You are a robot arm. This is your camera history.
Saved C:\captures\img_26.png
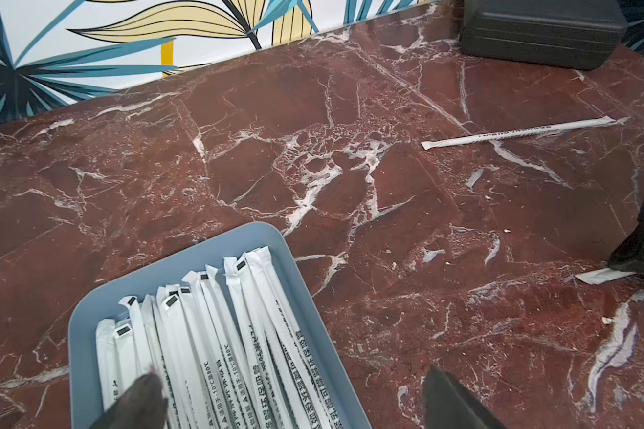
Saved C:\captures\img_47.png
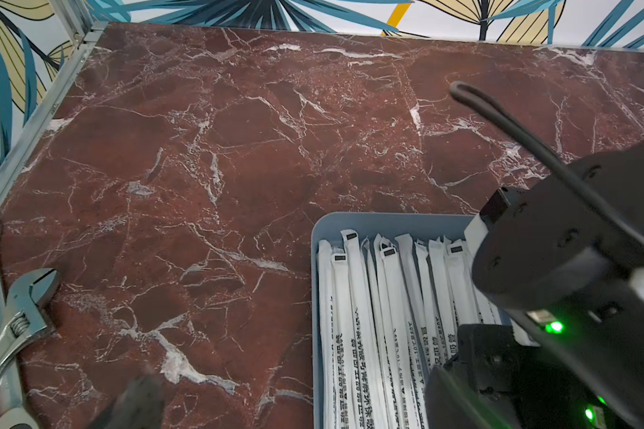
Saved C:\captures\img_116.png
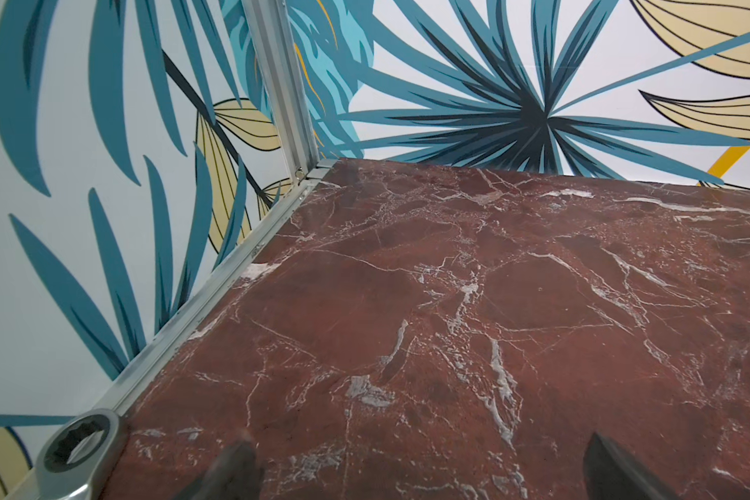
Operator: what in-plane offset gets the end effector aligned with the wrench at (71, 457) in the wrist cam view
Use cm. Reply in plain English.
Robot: About 18.5 cm left and 8.1 cm down.
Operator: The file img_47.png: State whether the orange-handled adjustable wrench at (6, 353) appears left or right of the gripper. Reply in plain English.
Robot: It's left for the orange-handled adjustable wrench at (6, 353).
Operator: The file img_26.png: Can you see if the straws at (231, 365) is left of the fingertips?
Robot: yes
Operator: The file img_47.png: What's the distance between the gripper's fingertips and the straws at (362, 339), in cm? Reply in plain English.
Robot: Close to 19.9 cm.
